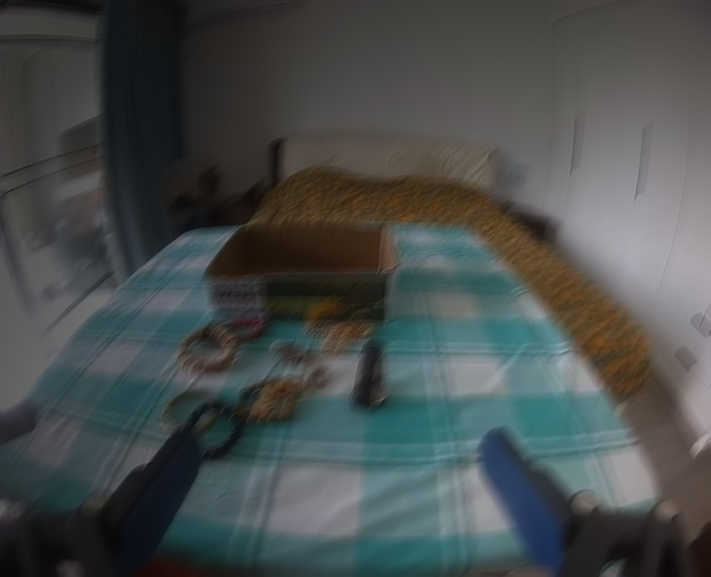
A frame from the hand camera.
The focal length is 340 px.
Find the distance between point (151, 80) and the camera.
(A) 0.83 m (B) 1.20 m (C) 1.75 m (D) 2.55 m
C
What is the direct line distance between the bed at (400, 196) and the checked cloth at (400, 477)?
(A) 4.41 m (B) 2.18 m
B
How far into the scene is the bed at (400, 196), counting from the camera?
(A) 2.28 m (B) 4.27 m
A
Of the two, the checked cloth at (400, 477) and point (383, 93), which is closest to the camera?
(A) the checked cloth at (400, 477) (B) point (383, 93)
A
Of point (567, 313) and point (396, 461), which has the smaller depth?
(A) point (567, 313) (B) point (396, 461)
B
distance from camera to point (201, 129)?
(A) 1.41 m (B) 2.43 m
B
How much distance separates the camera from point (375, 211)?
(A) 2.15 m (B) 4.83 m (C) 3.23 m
A
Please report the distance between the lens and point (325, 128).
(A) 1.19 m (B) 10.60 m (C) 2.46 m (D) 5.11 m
C
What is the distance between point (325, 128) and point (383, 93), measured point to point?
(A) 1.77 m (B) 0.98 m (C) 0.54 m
C
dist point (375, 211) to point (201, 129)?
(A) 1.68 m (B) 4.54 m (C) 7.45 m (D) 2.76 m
A
